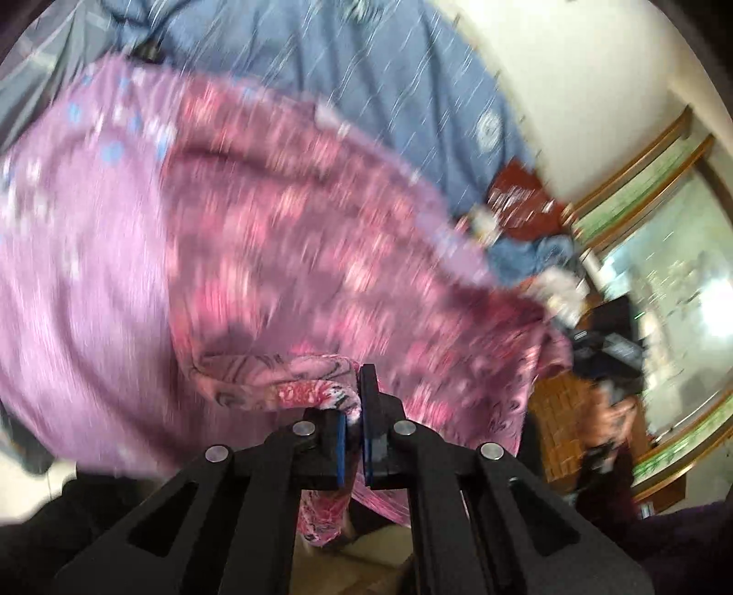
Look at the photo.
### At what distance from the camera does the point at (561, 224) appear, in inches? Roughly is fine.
31 inches

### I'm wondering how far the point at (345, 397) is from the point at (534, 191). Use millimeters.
987 millimeters

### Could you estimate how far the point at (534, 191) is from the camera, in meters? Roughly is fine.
0.76 meters

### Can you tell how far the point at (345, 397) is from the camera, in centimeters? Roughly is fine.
10 centimeters

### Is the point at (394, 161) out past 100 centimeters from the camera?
No

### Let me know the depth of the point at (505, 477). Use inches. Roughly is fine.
2 inches

